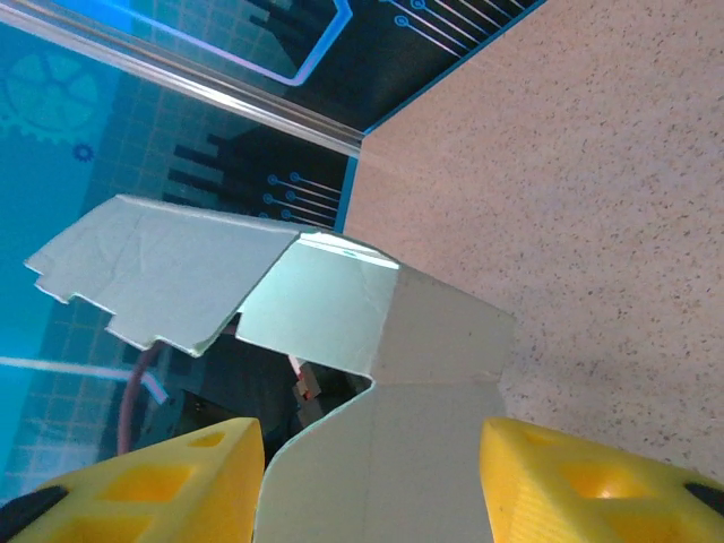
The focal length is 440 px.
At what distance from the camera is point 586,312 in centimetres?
31.9

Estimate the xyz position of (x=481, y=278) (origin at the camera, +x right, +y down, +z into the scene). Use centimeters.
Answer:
(11.4, 0.3, 43.0)

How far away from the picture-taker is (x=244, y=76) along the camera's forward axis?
75.0 centimetres

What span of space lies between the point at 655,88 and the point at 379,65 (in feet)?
1.378

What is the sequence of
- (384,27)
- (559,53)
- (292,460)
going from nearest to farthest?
(292,460), (559,53), (384,27)

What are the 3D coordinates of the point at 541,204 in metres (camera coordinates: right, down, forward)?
(0.154, -0.063, 0.384)

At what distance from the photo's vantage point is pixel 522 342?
14.36 inches

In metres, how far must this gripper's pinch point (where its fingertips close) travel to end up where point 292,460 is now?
0.035

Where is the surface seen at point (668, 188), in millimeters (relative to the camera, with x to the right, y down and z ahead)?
(199, -57, 286)

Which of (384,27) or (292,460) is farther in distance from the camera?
(384,27)

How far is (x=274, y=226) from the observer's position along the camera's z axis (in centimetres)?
11.4

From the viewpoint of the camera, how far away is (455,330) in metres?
0.191

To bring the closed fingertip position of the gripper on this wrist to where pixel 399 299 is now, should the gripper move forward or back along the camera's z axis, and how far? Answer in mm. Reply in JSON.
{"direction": "forward", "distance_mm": 55}

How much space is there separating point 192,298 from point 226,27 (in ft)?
2.191

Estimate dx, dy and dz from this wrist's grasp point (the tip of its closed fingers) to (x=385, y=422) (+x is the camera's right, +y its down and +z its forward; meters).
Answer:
(0.006, 0.014, 0.054)

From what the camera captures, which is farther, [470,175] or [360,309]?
[470,175]

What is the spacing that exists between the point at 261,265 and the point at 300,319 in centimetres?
5.6

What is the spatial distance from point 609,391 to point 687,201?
130mm

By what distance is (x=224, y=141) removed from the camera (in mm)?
783

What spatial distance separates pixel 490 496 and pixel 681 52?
0.349 metres

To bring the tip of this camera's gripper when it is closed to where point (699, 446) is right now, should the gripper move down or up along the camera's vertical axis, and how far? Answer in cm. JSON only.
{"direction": "down", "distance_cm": 5.8}

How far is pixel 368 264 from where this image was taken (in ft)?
0.487

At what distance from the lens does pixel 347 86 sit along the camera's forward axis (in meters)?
0.714

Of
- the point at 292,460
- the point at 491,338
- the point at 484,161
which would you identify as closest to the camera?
the point at 292,460

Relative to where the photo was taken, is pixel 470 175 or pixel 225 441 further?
pixel 470 175

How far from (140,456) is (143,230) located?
0.254 ft

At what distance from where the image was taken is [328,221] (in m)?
0.863
